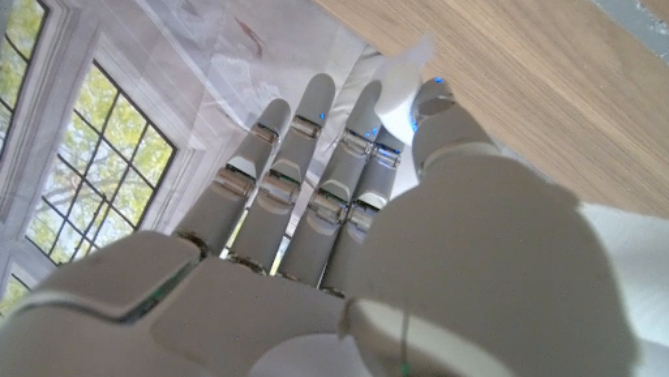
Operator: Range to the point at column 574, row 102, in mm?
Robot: Roughly 320mm.
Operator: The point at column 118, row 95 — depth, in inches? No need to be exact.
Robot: Around 16in.
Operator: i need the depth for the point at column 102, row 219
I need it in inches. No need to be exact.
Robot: I'd estimate 17in.
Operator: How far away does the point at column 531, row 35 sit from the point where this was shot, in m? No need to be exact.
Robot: Roughly 0.28m.
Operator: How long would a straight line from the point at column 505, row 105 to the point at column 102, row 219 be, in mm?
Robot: Looks like 605mm.
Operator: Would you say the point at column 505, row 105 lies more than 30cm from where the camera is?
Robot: yep
